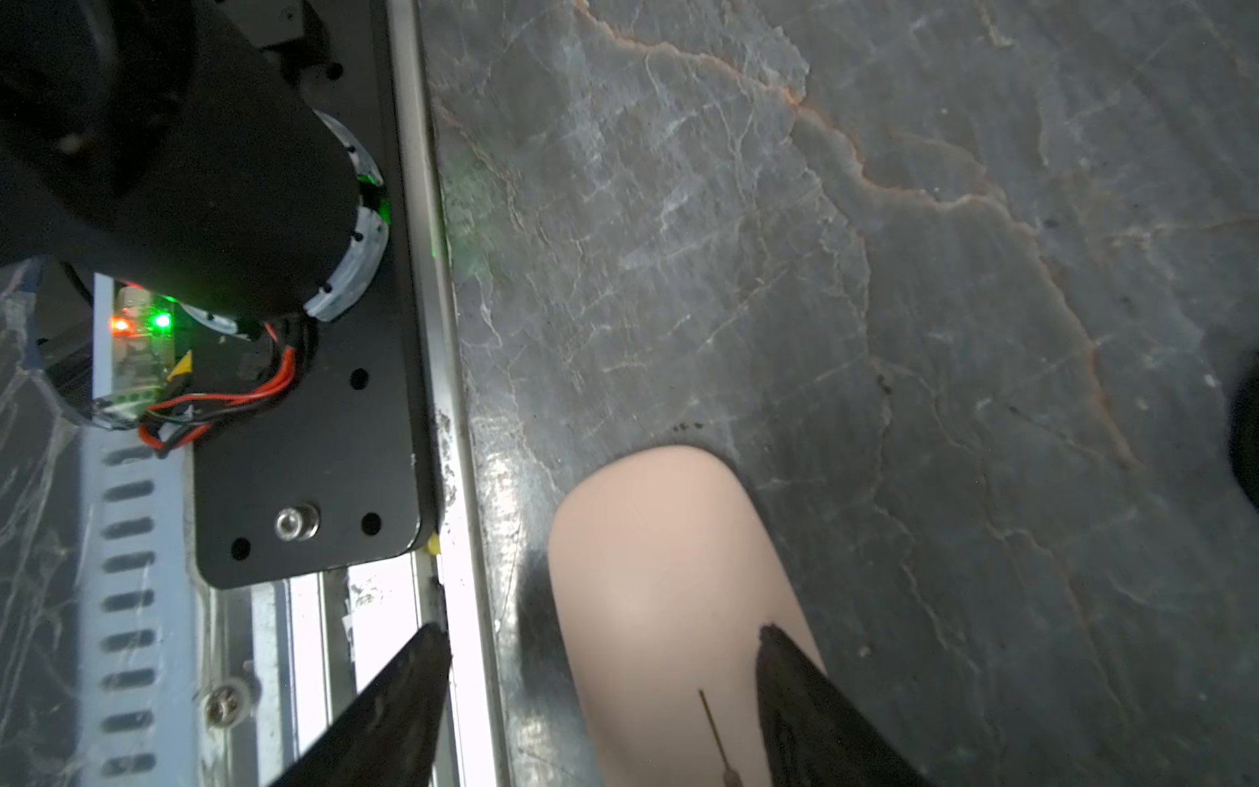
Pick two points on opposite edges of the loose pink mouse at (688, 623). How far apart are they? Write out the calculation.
True size ≈ 5.7 cm
Edges: (569, 659), (793, 593)
Apparent size = sqrt((793 - 569)^2 + (659 - 593)^2) = 234 px
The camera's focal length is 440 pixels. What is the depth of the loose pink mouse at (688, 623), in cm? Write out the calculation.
Depth = focal length * true size / apparent size = 440 * 5.7 / 234 = 10.7 cm
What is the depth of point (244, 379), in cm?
13.5
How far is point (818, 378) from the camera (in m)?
0.13
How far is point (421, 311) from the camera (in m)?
0.14
